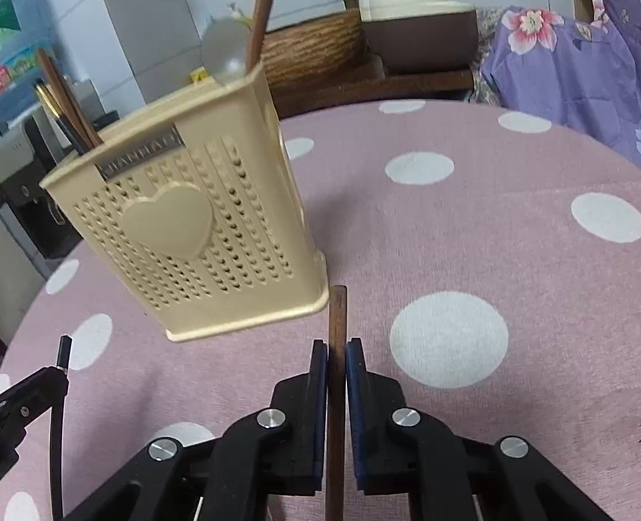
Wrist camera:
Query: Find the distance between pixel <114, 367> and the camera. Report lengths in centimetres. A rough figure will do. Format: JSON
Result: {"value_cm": 25}
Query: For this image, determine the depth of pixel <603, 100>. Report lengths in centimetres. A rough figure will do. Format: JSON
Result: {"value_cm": 46}
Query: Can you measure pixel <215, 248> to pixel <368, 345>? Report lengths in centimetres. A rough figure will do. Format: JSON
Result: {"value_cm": 11}
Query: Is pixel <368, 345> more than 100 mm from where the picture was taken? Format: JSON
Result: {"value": true}
